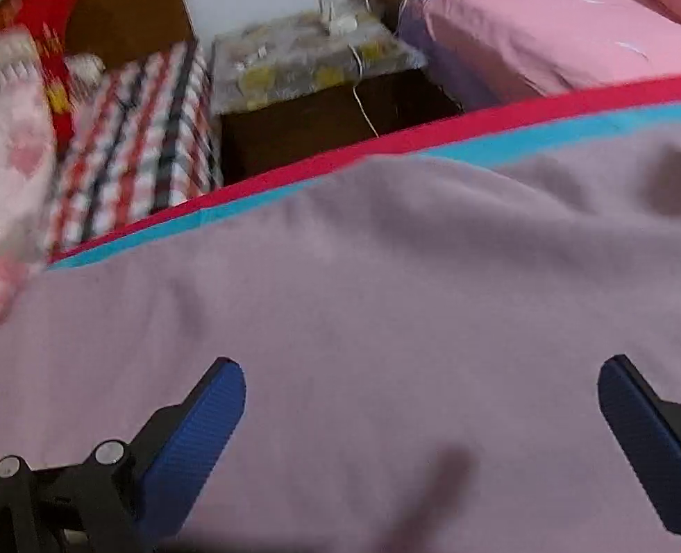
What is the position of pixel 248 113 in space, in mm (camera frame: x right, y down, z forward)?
(-251, -411, 1042)

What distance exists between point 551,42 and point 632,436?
818 mm

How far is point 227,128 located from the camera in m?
1.07

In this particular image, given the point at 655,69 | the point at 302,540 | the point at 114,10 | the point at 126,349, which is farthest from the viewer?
the point at 114,10

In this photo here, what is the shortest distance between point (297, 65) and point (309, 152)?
28.0 cm

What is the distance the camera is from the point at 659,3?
768 mm

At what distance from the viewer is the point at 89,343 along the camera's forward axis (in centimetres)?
28.7

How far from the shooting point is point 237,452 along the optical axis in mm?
224

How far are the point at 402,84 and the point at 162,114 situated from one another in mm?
651

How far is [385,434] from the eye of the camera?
21.5 centimetres

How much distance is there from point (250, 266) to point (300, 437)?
0.13 meters

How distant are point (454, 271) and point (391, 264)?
0.04 m

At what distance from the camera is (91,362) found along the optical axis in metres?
0.28

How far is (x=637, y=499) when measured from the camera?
15.6 cm

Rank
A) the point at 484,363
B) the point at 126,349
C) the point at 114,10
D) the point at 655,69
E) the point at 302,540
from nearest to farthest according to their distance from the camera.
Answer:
the point at 302,540, the point at 484,363, the point at 126,349, the point at 655,69, the point at 114,10

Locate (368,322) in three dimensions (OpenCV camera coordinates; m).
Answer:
(0.016, 0.028, 0.256)

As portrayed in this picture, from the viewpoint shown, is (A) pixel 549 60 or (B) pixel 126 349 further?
(A) pixel 549 60

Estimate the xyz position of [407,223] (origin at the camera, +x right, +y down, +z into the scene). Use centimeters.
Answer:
(4.5, -3.6, 28.5)

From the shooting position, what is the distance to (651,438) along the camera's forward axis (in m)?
0.07

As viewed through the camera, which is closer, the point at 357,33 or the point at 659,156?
the point at 659,156

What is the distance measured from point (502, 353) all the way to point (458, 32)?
873 millimetres

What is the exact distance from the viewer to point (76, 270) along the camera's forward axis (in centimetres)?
33.8

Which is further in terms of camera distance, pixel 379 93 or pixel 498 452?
pixel 379 93
